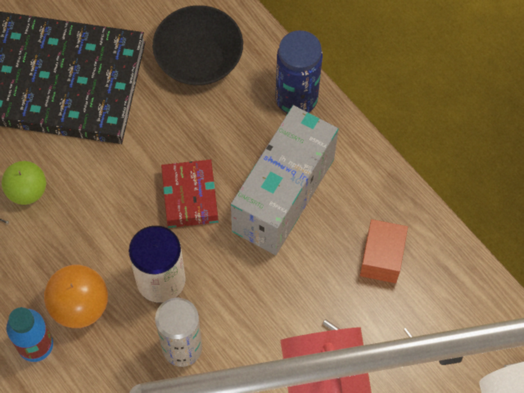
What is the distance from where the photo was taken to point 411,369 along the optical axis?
1.63 m

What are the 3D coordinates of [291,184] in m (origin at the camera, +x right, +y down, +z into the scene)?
(0.038, -0.016, 1.620)

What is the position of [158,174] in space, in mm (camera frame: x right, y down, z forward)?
(-145, -30, 1735)

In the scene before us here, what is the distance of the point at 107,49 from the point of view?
1782 mm

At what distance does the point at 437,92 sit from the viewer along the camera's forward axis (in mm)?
2521

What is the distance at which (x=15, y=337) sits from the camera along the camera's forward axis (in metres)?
1.55

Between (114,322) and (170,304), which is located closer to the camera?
(170,304)

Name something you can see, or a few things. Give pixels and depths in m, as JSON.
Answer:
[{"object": "box", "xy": [283, 180], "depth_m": 1.622}]

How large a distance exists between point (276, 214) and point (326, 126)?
14.3cm

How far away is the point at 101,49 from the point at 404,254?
52.2 centimetres

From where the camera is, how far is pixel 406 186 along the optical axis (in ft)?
5.68

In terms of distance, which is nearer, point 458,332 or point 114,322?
point 458,332

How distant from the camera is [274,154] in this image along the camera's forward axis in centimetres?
163.7

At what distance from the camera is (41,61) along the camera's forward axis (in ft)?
5.82

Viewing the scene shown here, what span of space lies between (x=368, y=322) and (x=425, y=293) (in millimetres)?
88

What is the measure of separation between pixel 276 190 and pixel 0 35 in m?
0.49

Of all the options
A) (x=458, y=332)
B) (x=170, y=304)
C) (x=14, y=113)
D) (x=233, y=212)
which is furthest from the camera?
(x=14, y=113)

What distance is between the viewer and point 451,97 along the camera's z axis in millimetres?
2517
